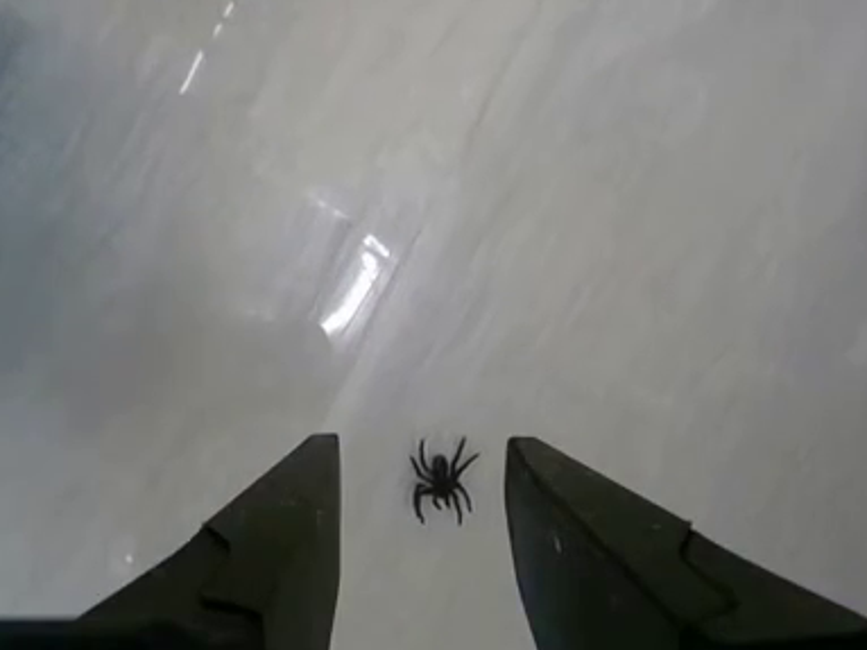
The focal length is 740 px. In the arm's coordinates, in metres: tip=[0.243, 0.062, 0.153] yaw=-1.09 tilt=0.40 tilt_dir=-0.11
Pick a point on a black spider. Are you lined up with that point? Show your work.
Black spider: pixel (442, 476)
Spot straight below the gripper: (287, 387)
Offset right in the picture ≈ 0.059 m
Offset up in the picture ≈ -0.035 m
Picture right, in the arm's axes = (cos(yaw), sin(yaw)) = (cos(-1.09), sin(-1.09)) = (0.462, -0.887)
Picture up, in the arm's axes = (-sin(yaw), cos(yaw)) = (0.887, 0.462)
Move = offset right × picture right + offset up × picture up = 0.059 × (0.462, -0.887) + (-0.035) × (0.887, 0.462) = (-0.004, -0.069) m
Target = tip + move = (0.243, 0.062) + (-0.004, -0.069) = (0.239, -0.007) m
Distance to move = √((-0.004)² + (-0.069)²) = 0.069 m
Lined up (within 0.02 m)? 0.069 ≥ 0.02, so no
